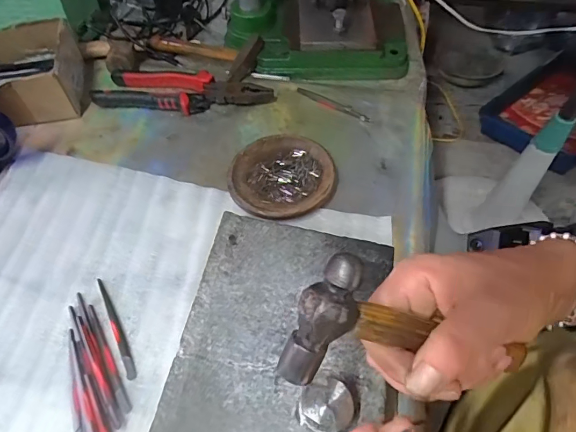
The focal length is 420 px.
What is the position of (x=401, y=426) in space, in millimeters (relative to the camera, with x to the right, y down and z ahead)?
(54, 100, 199)

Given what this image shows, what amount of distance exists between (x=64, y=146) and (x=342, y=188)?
1.110ft

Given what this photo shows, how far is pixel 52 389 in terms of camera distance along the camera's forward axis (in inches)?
13.53

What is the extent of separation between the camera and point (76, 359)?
0.351 meters

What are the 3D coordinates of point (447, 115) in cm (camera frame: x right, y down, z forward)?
(49.7, -31.2, 129.8)

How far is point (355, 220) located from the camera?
43.5 centimetres

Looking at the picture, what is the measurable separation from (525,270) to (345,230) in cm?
22.1

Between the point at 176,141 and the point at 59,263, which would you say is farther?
the point at 176,141

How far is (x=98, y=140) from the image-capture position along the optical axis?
51.1 cm

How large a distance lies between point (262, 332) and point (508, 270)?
175mm

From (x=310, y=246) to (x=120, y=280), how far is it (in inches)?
7.45

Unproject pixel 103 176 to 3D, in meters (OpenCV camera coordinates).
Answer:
(-0.209, -0.045, 0.472)

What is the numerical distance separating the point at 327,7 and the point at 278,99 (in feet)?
0.556

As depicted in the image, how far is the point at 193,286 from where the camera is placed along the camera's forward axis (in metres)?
0.393

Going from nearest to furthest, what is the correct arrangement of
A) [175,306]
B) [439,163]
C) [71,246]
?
[175,306], [71,246], [439,163]

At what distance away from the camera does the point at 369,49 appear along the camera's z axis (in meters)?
0.557

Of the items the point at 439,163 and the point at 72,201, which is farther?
the point at 439,163

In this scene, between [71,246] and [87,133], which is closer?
[71,246]

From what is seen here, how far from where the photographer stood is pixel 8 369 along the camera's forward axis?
0.353 m

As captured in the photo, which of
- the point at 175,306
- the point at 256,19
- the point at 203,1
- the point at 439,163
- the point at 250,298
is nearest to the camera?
the point at 250,298

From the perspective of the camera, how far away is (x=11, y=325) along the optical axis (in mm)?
373

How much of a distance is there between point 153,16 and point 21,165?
0.335m

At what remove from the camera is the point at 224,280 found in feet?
1.099
